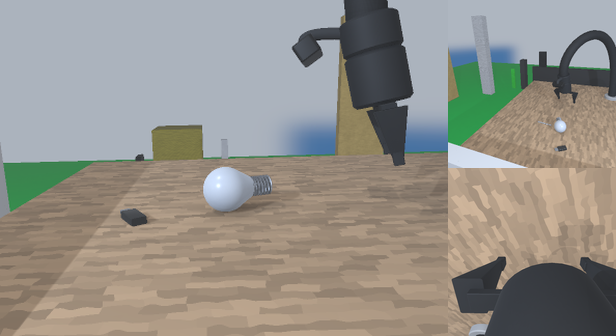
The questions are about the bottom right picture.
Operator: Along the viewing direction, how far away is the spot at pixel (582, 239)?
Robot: Around 20.4 centimeters
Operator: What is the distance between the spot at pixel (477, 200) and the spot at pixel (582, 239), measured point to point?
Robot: Around 16.5 centimeters
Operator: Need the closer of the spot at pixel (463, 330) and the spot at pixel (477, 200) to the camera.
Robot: The spot at pixel (477, 200)
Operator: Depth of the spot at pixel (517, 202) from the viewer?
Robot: Around 17.5 centimeters
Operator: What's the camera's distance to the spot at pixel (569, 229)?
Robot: Around 19.4 centimeters
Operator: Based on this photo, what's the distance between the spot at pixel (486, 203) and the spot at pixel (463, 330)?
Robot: Around 42.9 centimeters
